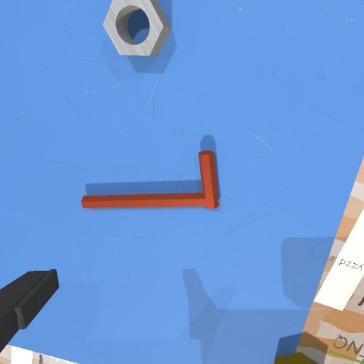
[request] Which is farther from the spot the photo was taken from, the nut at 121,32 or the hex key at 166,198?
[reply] The hex key.
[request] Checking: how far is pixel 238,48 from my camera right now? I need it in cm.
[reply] 15.8 centimeters.
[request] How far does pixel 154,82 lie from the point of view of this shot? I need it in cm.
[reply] 17.5 centimeters.
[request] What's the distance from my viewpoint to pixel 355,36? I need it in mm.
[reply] 143 millimeters.
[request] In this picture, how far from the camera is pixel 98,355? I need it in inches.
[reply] 10.6 inches.
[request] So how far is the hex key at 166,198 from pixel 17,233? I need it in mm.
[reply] 118 millimeters.
